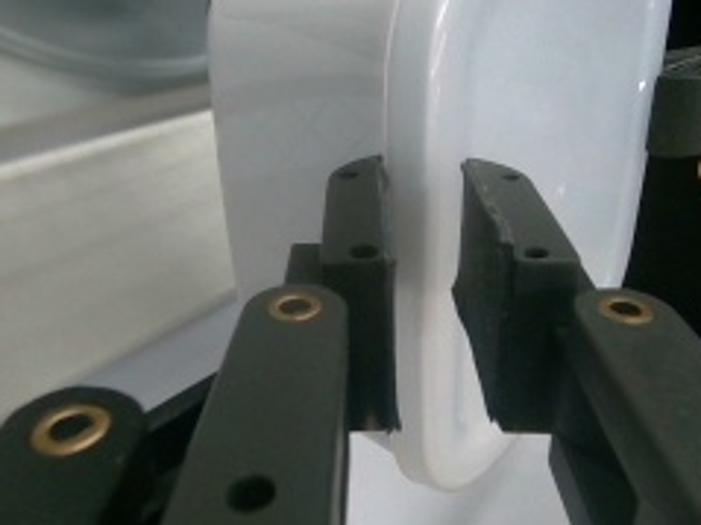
| point x=444, y=71 → point x=139, y=130 length (mm) | 385 |
| depth to point x=341, y=300 (mm) | 77 |
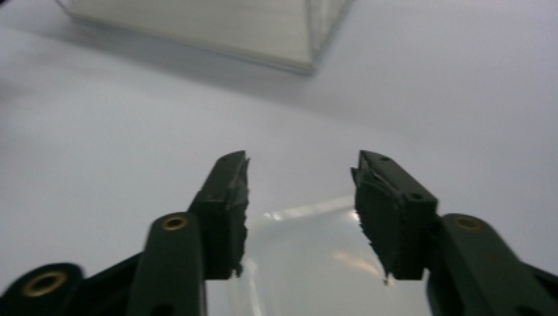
| point x=427, y=67 → point x=509, y=99 length (mm) | 73 |
| depth to point x=317, y=173 (mm) | 241 |
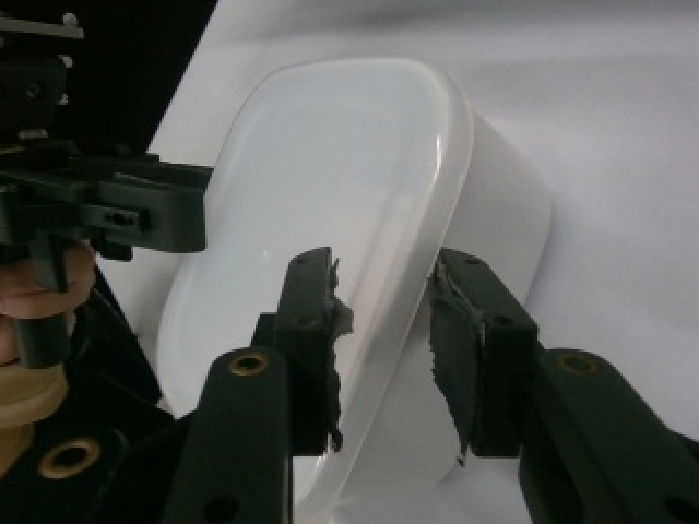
| point x=682, y=118 → point x=676, y=466 length (mm) | 124 |
| depth to point x=676, y=466 (mm) | 49 |
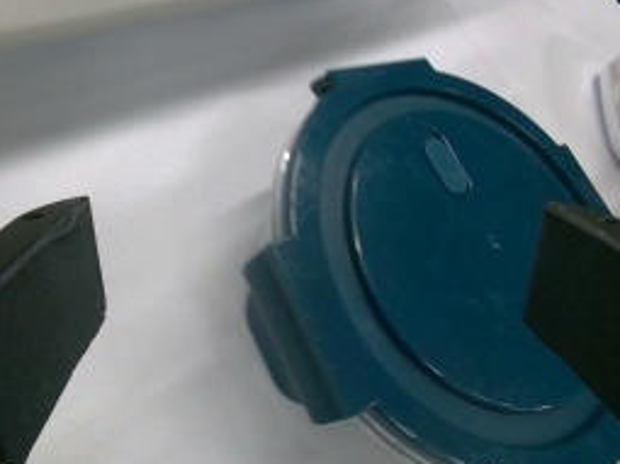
| point x=596, y=134 → point x=351, y=134 length (mm) | 288 |
| depth to point x=32, y=363 (mm) | 76 |
